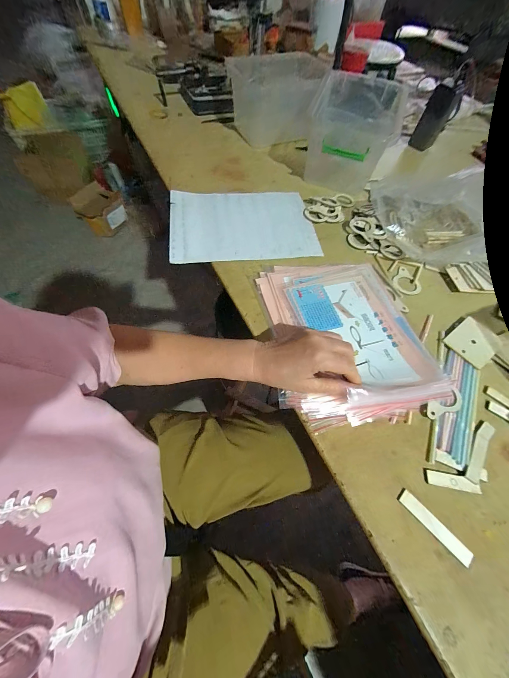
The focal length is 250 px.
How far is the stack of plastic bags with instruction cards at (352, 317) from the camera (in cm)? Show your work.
Edge pixels: (280, 405), (444, 372)
Physical size ≈ 25.0 cm
Apparent size = √((444 − 280)² + (405 − 372)²) = 167 px
Depth = focal length × physical size ÷ apparent size = 250 × 25.0 ÷ 167 = 37.4 cm
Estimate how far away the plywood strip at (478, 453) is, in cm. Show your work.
Edge pixels: (487, 422), (472, 482)
Physical size ≈ 7.7 cm
Apparent size = √((487 − 472)² + (482 − 422)²) = 62 px
Depth = focal length × physical size ÷ apparent size = 250 × 7.7 ÷ 62 = 31.0 cm
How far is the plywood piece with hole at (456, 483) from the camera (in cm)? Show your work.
Edge pixels: (424, 476), (480, 487)
Physical size ≈ 6.7 cm
Apparent size = √((480 − 424)² + (487 − 476)²) = 57 px
Depth = focal length × physical size ÷ apparent size = 250 × 6.7 ÷ 57 = 29.4 cm
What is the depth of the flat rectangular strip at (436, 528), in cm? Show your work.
Edge pixels: (400, 492), (471, 563)
Physical size ≈ 10.8 cm
Apparent size = √((471 − 400)² + (563 − 492)²) = 100 px
Depth = focal length × physical size ÷ apparent size = 250 × 10.8 ÷ 100 = 27.0 cm
